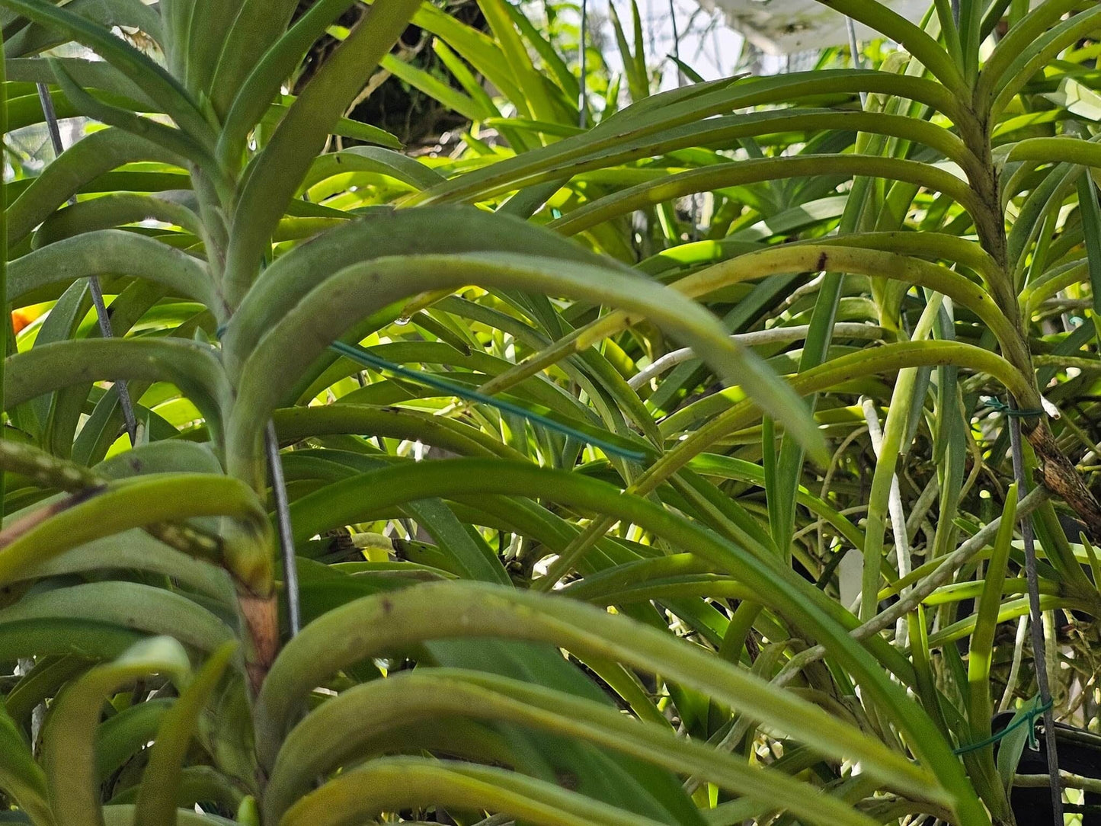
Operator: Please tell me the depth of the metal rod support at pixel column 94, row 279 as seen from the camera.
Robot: 71.4 cm
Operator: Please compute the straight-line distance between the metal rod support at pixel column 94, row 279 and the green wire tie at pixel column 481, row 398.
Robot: 25.1 cm
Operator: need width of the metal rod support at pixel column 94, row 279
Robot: 0.3 cm
